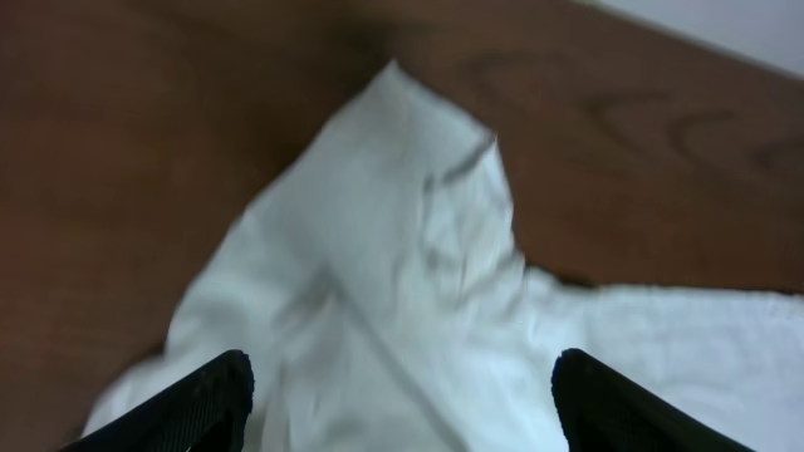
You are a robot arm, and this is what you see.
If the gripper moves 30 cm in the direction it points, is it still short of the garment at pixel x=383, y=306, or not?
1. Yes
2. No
2

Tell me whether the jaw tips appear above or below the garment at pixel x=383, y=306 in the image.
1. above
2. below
2

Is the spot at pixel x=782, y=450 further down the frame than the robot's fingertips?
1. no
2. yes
2

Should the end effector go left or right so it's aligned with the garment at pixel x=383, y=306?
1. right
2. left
2

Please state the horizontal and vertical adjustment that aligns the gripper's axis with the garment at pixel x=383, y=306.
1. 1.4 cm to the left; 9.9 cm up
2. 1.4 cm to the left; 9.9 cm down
2

